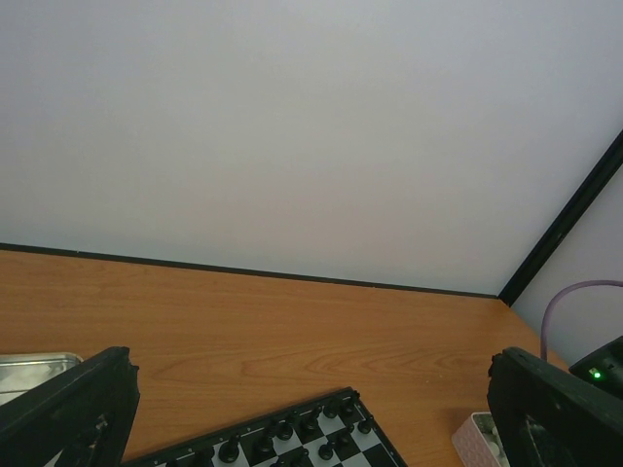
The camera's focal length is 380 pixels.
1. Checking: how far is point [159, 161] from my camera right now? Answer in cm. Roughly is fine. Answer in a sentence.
Point [159, 161] is at a depth of 54 centimeters.
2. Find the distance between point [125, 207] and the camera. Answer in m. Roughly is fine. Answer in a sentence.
Looking through the camera, point [125, 207] is about 0.56 meters away.
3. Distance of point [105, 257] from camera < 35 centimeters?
Nope
